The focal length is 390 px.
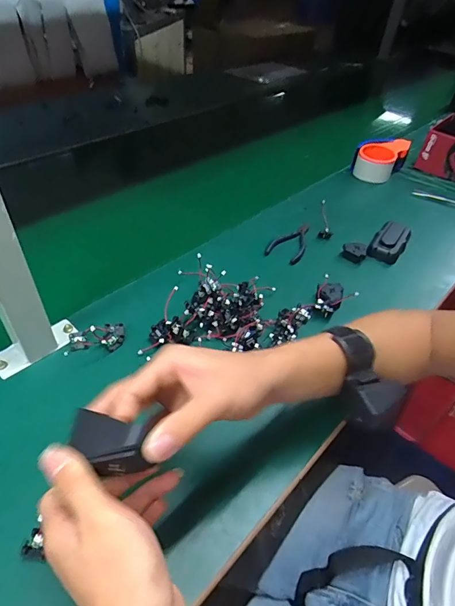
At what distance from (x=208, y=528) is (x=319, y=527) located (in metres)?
0.163

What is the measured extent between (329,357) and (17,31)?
4.867 ft

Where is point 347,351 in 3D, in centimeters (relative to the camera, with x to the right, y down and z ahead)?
(10.8, 4.4, 35.2)

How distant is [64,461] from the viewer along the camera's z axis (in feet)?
0.821

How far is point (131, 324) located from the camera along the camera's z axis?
0.496 meters

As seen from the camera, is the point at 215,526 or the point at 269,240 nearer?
the point at 215,526

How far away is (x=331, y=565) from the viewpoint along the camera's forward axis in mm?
416

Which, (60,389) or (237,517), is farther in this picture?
(60,389)

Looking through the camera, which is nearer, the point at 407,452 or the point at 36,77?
the point at 407,452

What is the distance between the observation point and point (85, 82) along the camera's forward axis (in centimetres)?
149.4

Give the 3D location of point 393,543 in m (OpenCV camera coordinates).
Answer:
(0.183, 0.266, 0.434)

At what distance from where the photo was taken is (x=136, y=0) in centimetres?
203.5

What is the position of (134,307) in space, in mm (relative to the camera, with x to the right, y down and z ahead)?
(-123, 6, 519)

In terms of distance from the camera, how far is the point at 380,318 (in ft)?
1.308

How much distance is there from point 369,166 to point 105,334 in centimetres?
66.7

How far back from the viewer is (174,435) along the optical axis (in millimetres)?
256

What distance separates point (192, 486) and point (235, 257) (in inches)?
13.79

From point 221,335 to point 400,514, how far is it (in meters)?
0.292

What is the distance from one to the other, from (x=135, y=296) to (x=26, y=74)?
124.8 centimetres

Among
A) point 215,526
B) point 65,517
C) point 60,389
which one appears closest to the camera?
point 65,517

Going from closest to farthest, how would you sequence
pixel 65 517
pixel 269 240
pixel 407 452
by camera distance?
pixel 65 517, pixel 269 240, pixel 407 452

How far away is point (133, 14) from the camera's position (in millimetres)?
2021

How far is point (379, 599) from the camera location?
37.8 cm
